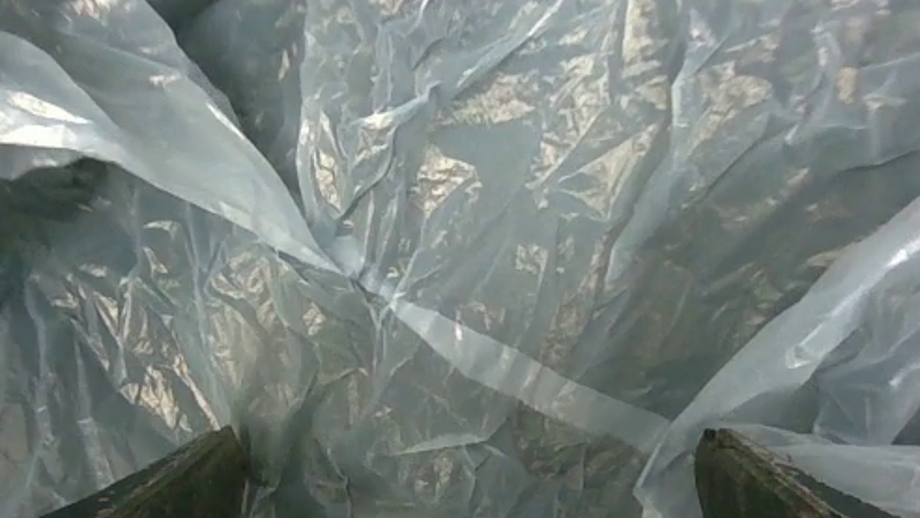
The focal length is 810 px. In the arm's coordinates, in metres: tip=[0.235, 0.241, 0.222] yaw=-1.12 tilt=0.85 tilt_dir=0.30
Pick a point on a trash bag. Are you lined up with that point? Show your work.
Trash bag: pixel (472, 195)
Spot straight below the gripper: (467, 446)
Gap right in the picture ≈ 0.002 m
Gap up in the picture ≈ 0.047 m
Picture right, in the arm's axes = (cos(yaw), sin(yaw)) = (cos(-1.12), sin(-1.12)) = (0.436, -0.900)
Picture up, in the arm's axes = (-sin(yaw), cos(yaw)) = (0.900, 0.436)
Move = gap right × picture right + gap up × picture up = 0.002 × (0.436, -0.900) + 0.047 × (0.900, 0.436) = (0.043, 0.019) m
Goal = tip + move = (0.235, 0.241) + (0.043, 0.019) = (0.278, 0.260) m
Distance to move = √(0.043² + 0.019²) = 0.047 m
Lined up (within 0.02 m)? 0.047 ≥ 0.02, so no
